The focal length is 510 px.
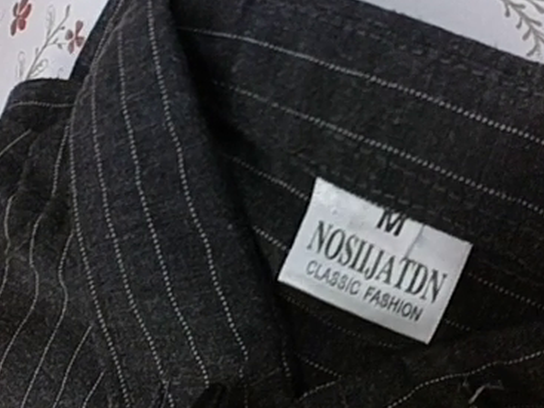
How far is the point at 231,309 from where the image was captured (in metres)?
0.102

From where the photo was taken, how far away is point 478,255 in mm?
82

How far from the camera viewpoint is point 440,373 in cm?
8.5

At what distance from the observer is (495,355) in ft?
0.261

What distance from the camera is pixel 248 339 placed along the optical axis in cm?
10.1

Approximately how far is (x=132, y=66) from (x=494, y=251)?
3.41 inches

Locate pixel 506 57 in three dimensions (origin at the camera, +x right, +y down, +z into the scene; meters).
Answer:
(0.040, -0.025, 0.078)

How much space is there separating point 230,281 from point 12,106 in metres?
0.091

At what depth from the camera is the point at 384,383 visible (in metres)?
0.091

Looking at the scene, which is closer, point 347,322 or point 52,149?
point 347,322

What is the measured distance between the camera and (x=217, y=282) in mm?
103

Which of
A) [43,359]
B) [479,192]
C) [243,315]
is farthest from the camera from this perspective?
[43,359]

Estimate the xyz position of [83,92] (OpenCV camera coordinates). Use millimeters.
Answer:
(-49, -27, 123)

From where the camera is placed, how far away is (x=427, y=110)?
0.083m

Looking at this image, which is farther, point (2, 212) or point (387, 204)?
point (2, 212)

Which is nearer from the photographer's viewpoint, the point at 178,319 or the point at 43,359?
the point at 178,319

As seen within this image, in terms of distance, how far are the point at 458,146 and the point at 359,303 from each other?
0.034 meters

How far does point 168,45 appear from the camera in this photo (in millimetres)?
107

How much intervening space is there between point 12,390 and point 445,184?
5.30 inches

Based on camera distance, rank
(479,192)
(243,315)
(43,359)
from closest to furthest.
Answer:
(479,192), (243,315), (43,359)

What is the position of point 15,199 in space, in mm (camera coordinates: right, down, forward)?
(-75, 0, 136)

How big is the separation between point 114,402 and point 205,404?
1.70 inches
